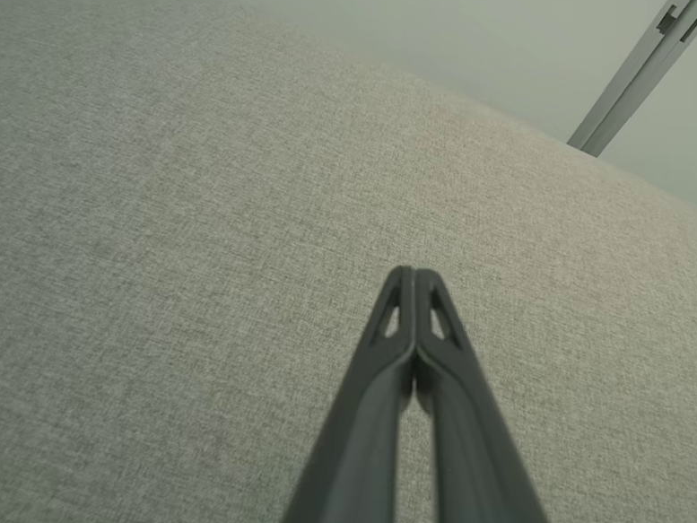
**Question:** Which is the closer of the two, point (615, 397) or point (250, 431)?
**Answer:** The closer one is point (250, 431).

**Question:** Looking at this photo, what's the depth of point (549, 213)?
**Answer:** The camera is 28.4 cm from point (549, 213).

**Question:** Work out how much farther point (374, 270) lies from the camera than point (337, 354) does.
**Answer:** Point (374, 270) sits 3.2 cm further back.

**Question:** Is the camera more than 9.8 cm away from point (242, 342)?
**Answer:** yes

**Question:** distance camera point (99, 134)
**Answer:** Around 21.8 cm.

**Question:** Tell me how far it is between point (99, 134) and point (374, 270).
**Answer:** 14.4 cm

